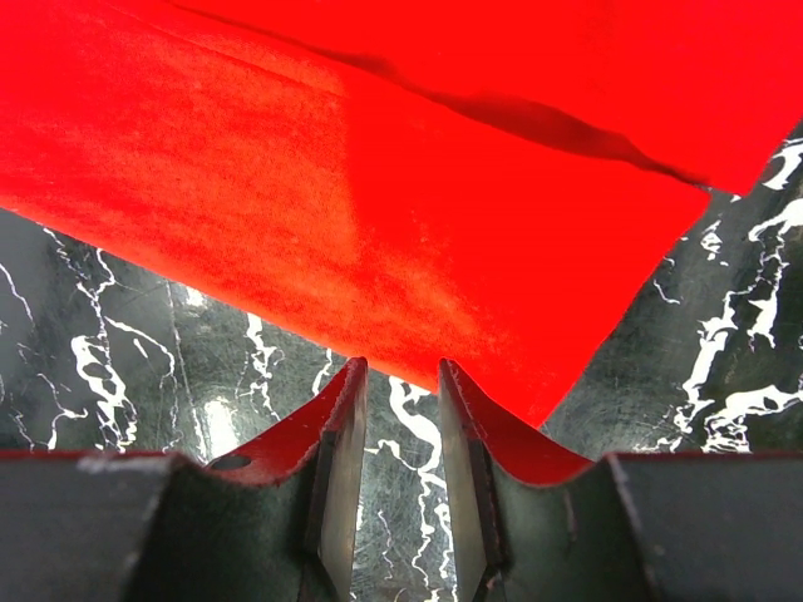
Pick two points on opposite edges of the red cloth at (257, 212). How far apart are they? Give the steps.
True span ≈ 27.1 cm
Endpoints: (19, 212), (700, 212)
Apparent span = 700 − 19 = 681 px
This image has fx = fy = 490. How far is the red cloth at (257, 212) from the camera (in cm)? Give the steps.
Depth = focal length × true span ÷ apparent span = 490 × 27.1 ÷ 681 = 19.5 cm
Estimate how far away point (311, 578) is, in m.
0.07
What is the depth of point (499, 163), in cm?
17.2
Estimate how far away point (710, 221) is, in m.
0.17
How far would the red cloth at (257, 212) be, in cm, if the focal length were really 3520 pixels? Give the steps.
Depth = focal length × true span ÷ apparent span = 3520 × 27.1 ÷ 681 = 140.1 cm
